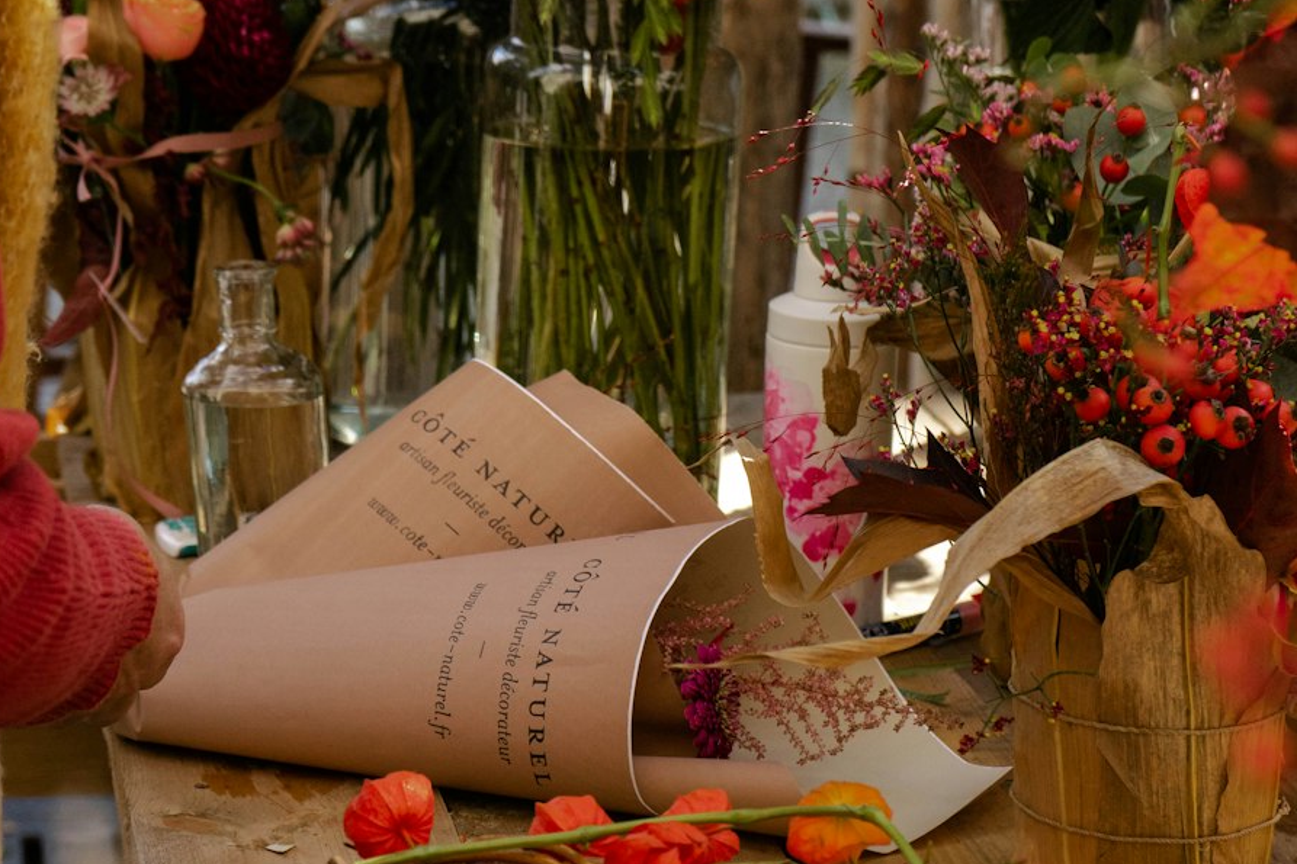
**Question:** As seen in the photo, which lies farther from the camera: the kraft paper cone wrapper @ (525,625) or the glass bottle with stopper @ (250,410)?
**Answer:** The glass bottle with stopper is further.

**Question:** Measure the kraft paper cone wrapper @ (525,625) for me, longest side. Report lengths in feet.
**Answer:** 1.4 ft, roughly.

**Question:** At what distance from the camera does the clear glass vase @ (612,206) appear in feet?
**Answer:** About 6.4 ft from the camera.

